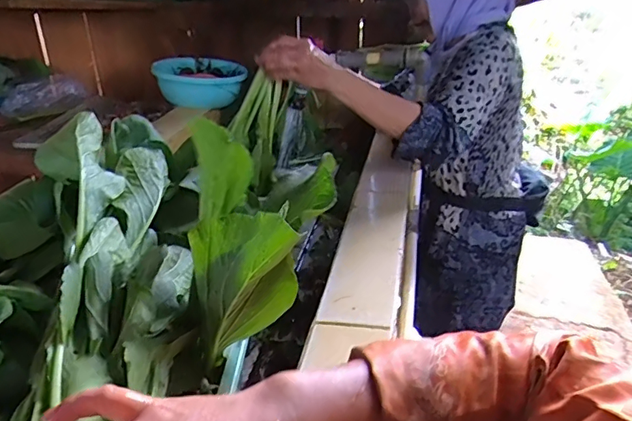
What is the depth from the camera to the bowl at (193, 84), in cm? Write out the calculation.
Opposite edges: (150, 71), (247, 76)
Real size parallel to the image plane ≈ 29.8 cm
Size in pixels = √((247 - 150)² + (76 - 71)²) = 97 px
Focal length ≈ 490 px
Depth = focal length · real size / size in pixels = 490 · 29.8 / 97 = 150.5 cm
